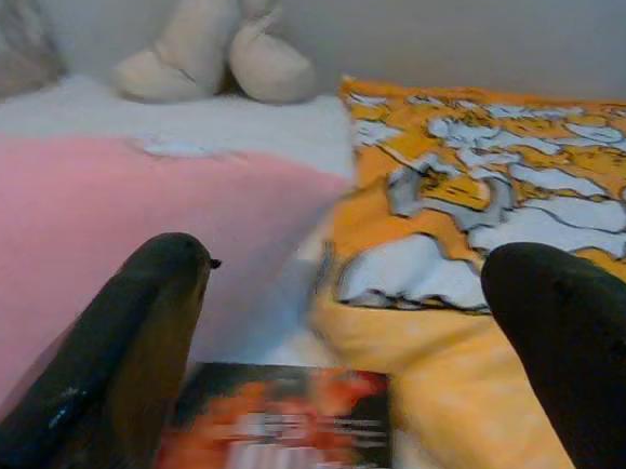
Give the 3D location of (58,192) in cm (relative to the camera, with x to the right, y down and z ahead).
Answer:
(-13.0, -2.1, 22.3)

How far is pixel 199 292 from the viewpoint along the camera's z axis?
98 millimetres

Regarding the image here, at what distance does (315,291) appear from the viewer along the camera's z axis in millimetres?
365

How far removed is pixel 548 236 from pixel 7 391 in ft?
1.566

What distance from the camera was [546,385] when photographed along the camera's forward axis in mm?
83

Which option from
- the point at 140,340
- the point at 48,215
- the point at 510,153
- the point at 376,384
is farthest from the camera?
the point at 510,153

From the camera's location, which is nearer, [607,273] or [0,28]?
[607,273]

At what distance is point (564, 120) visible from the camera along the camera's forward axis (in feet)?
2.995

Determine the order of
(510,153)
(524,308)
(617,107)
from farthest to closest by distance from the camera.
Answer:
(617,107) > (510,153) > (524,308)

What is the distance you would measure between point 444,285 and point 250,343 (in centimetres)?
17.3

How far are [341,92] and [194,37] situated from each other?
0.368 meters

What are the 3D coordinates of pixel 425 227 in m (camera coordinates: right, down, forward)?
(0.114, -0.007, 0.444)

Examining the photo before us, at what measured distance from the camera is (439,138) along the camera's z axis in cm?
74.9

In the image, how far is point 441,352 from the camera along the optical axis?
28.1 cm

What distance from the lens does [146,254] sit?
8.6cm

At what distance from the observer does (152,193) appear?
243mm

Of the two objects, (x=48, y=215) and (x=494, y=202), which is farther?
(x=494, y=202)

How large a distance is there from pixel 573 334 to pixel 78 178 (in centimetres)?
24.3

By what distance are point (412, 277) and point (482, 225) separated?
15.1 centimetres

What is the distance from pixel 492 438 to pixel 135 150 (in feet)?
0.877

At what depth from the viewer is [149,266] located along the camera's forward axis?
0.081 metres

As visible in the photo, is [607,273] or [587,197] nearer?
[607,273]

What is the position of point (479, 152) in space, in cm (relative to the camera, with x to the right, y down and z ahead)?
(27.4, -13.4, 71.2)
